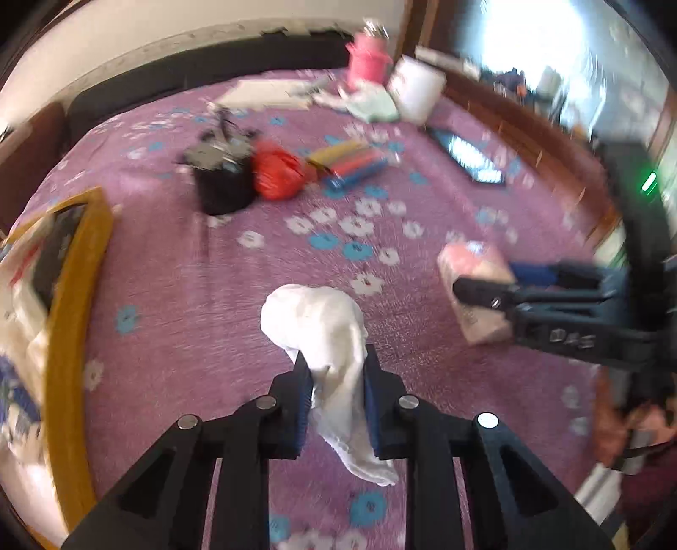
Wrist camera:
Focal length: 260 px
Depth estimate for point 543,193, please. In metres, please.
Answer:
0.284
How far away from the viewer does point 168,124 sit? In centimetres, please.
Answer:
32.3
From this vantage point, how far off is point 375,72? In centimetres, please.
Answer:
41.3
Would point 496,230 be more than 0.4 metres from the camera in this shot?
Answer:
Nope
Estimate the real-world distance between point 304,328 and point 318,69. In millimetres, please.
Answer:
1576
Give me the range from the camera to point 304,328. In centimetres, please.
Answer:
11.6
